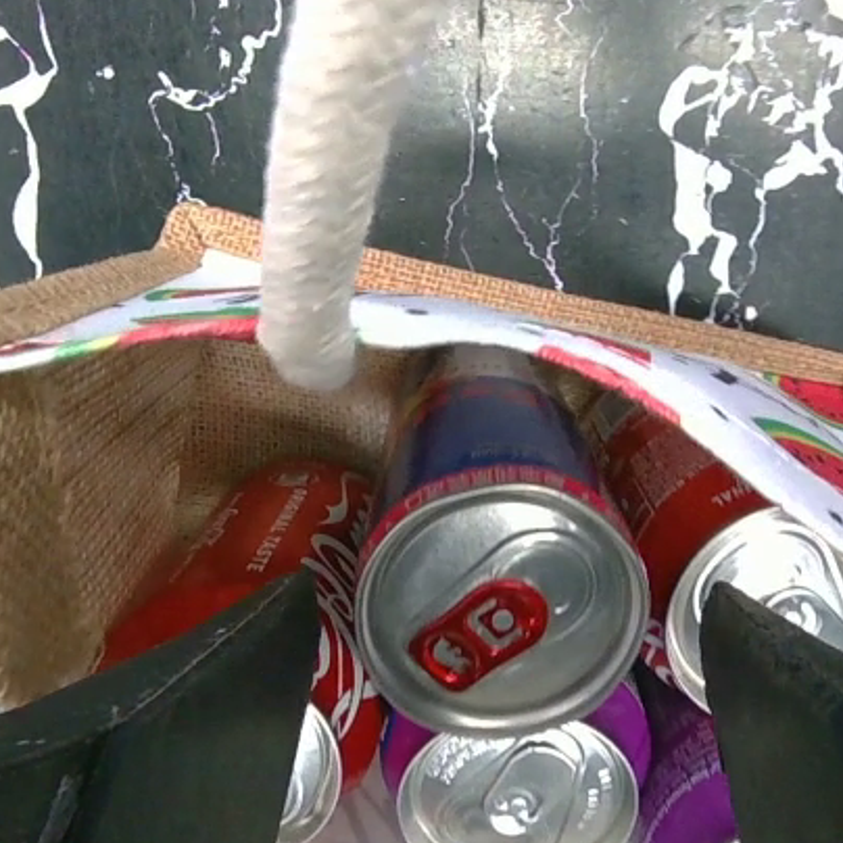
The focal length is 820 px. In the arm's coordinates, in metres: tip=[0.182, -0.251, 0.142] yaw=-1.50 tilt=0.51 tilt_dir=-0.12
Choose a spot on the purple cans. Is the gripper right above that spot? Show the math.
Purple cans: at (520, 804)
Spot straight below the gripper: (505, 599)
Error right in the picture ≈ 0.004 m
Error up in the picture ≈ -0.056 m
Picture right, in the arm's axes = (cos(yaw), sin(yaw)) = (cos(-1.50), sin(-1.50)) = (0.071, -0.997)
Picture up, in the arm's axes = (-sin(yaw), cos(yaw)) = (0.997, 0.071)
Move = error right * picture right + error up * picture up = 0.004 * (0.071, -0.997) + (-0.056) * (0.997, 0.071) = (-0.056, -0.008) m
Goal = tip + move = (0.182, -0.251) + (-0.056, -0.008) = (0.126, -0.259) m
Distance to move = sqrt((-0.056)^2 + (-0.008)^2) = 0.057 m
Lined up (within 0.02 m)? 0.057 >= 0.02, so no
